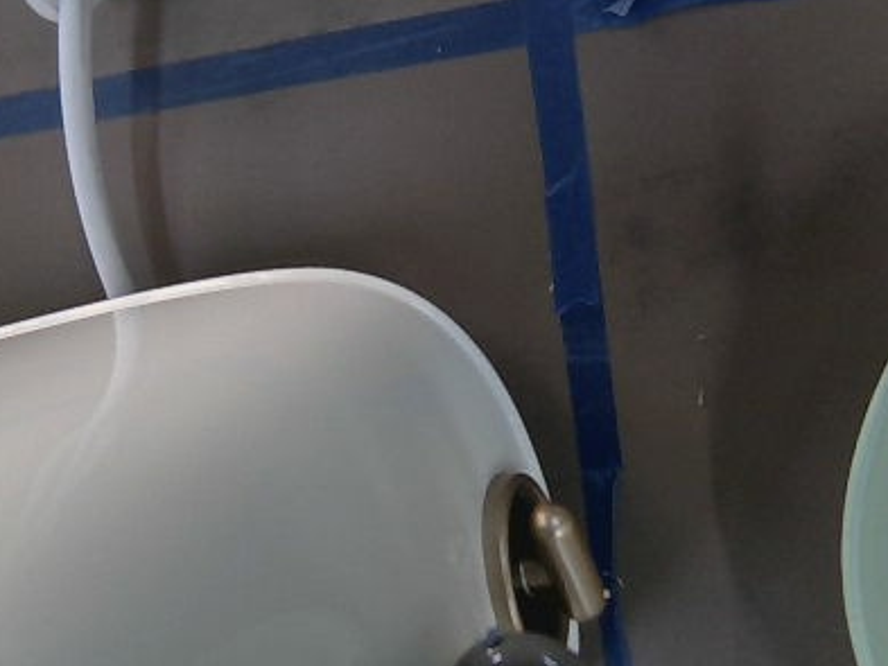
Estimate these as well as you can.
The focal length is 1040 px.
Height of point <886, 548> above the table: 17mm
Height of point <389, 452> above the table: 69mm
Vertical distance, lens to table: 223mm
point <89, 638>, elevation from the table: 134mm
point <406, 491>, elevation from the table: 72mm
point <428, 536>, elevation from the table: 73mm
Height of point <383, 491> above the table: 77mm
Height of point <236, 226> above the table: 0mm
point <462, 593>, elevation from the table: 71mm
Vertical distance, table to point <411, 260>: 0mm
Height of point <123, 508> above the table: 117mm
